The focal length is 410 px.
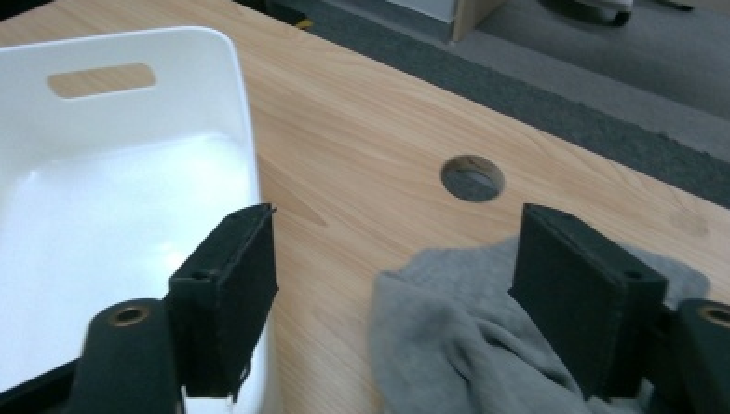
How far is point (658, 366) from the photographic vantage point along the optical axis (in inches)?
2.58

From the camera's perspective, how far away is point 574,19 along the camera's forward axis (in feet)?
5.27

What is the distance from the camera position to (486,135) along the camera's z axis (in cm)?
34.7

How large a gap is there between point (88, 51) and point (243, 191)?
13.8 centimetres

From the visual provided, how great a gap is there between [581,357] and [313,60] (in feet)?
1.29

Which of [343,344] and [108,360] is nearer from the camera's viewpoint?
[108,360]

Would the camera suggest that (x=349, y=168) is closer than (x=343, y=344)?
No

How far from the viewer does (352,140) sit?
1.121 ft

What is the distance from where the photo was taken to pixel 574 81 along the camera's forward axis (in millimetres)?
1367

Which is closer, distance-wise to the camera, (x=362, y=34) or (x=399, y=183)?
(x=399, y=183)

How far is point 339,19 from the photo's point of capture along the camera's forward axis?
5.321 feet

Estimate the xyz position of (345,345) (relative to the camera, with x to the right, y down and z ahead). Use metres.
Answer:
(-0.011, 0.081, 0.237)

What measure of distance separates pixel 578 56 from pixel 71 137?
1.59 m

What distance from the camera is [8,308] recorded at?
0.25 meters

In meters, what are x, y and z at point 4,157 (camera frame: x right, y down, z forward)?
(-0.272, -0.037, 0.301)

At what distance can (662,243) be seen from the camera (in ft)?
0.92

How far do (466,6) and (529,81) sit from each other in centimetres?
35.5
